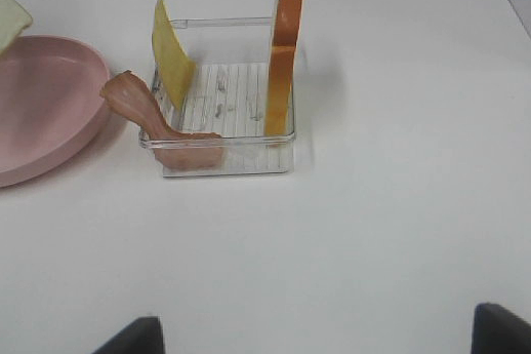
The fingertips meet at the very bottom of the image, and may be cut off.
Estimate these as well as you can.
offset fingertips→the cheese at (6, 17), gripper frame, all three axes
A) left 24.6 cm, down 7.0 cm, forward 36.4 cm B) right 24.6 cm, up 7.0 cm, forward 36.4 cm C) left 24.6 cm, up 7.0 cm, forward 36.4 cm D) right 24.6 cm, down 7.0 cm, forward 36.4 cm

C

